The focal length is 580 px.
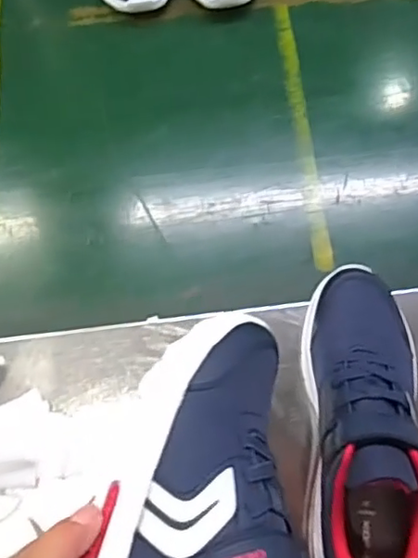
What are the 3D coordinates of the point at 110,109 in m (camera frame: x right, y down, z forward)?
(-0.112, -0.193, 0.651)

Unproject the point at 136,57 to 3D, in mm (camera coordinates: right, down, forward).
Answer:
(-86, -262, 666)

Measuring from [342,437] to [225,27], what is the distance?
1.575ft

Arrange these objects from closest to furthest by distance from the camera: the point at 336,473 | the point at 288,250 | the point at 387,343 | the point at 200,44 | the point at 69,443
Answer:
the point at 336,473
the point at 387,343
the point at 69,443
the point at 288,250
the point at 200,44

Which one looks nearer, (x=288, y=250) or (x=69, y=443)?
(x=69, y=443)

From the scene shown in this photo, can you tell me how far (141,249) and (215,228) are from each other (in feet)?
0.263

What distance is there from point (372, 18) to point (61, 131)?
0.393 m

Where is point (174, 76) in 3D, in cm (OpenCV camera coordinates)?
(-4.1, -23.7, 66.1)

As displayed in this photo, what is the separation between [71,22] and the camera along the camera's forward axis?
674mm

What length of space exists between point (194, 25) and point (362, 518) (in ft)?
1.789

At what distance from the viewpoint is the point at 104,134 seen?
0.643 m

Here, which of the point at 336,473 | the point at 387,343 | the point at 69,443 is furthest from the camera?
the point at 69,443

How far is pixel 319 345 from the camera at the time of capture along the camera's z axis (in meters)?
0.517

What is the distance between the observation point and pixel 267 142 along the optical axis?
63.5 cm

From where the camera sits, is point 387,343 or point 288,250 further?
point 288,250

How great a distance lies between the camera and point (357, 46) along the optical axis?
0.658m

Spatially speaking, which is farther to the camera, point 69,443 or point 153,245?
point 153,245

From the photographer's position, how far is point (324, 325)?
518 millimetres

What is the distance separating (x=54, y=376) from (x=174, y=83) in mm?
344

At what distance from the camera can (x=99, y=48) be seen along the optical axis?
0.668m

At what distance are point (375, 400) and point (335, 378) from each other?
0.115 ft

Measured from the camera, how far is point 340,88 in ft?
2.121

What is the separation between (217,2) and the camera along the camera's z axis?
638 millimetres
